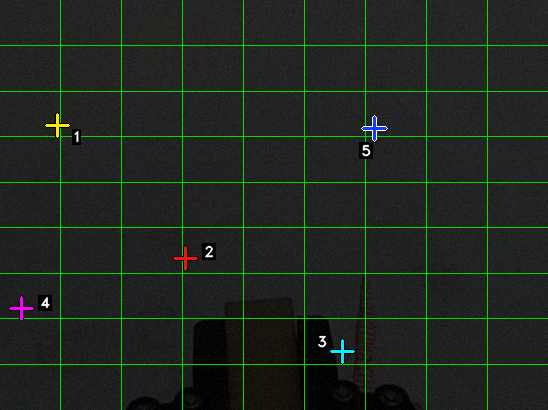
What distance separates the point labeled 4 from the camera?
8.1 inches
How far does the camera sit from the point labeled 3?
8.4 inches
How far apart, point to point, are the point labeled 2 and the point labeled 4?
2.1 inches
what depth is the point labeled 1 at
9.1 inches
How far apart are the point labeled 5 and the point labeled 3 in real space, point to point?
3.2 inches
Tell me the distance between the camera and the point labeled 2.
8.6 inches
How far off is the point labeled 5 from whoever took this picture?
9.6 inches
